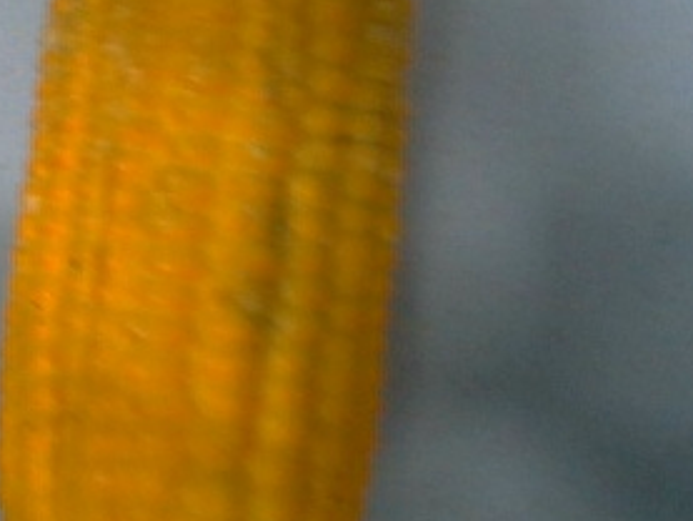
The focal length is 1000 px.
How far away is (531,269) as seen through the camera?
0.164 metres

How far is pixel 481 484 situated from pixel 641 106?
0.215 ft

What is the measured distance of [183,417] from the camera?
0.379 feet

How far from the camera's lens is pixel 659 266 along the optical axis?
16.7 cm

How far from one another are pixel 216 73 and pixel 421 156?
0.177ft

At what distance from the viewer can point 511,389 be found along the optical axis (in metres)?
0.164

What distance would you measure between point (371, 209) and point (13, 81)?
68 mm

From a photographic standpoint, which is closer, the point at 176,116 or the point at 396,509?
the point at 176,116

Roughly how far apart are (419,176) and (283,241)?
0.161 ft

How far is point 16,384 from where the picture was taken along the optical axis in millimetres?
123

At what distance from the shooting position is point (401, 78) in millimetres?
131

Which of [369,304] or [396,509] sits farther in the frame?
[396,509]

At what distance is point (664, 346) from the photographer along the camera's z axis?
16.7 cm

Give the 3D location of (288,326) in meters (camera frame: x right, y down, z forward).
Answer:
(-0.007, 0.008, 0.119)

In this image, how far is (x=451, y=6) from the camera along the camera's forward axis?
6.40 inches

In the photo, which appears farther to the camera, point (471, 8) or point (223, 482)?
point (471, 8)

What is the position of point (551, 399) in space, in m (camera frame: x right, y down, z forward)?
(0.032, 0.021, 0.165)

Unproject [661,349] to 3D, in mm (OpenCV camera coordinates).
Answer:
(49, 13, 167)

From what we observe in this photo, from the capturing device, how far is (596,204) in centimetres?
16.6

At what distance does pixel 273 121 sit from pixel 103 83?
22mm
